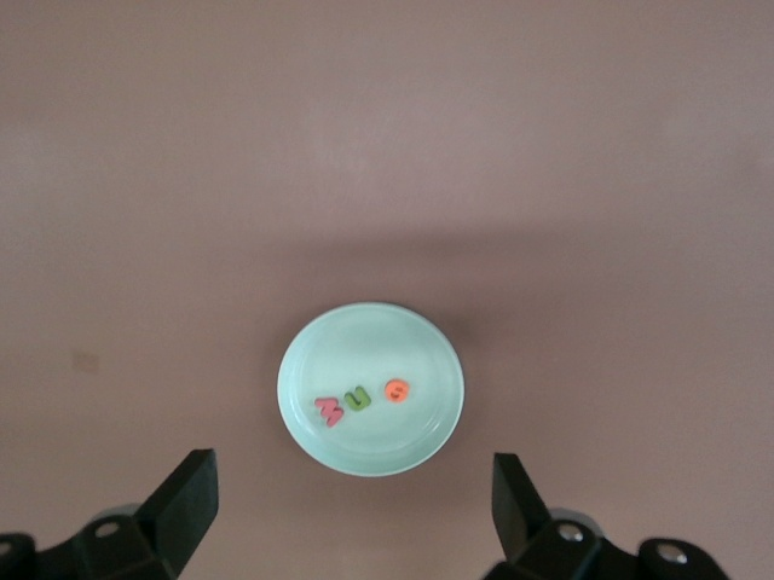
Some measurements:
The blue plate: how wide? 19.9 centimetres
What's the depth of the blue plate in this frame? 53.0 centimetres
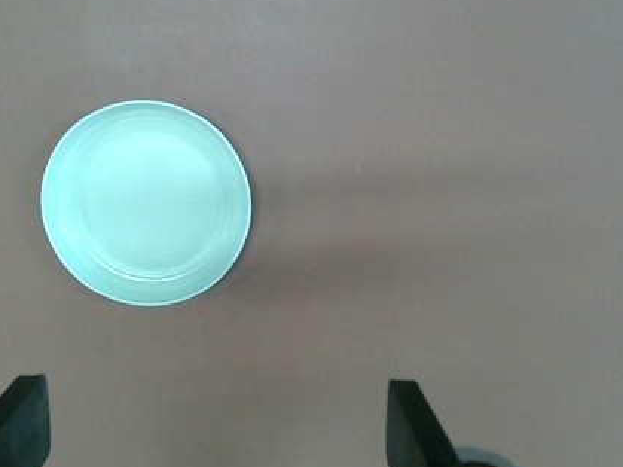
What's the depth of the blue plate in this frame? 56.3 centimetres
